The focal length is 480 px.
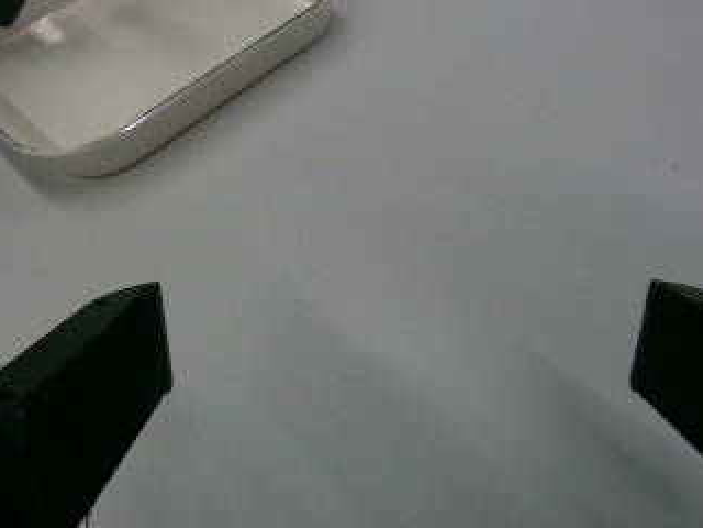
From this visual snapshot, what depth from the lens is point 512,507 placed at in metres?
0.10

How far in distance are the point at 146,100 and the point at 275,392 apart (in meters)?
0.14

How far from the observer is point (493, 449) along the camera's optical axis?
0.356 feet

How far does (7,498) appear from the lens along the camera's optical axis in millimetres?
56

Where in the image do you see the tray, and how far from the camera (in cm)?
[220,84], 17.9 cm

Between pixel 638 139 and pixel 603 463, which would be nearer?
pixel 603 463

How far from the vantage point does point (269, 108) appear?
0.19 metres

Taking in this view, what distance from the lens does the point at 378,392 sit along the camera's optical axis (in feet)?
0.39

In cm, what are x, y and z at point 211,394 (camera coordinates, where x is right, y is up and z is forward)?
(-3.6, -3.4, 12.3)

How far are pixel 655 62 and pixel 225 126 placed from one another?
16.6 cm

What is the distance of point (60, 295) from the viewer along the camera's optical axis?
147mm

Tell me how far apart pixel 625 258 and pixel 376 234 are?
2.80 inches

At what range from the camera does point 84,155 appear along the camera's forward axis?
0.16 metres

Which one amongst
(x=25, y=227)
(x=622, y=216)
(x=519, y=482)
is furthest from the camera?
(x=25, y=227)

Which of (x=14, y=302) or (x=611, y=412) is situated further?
(x=14, y=302)

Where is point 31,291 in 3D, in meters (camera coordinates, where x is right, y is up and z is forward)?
(-0.100, -0.009, 0.149)

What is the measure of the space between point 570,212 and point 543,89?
60mm

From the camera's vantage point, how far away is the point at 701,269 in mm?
129
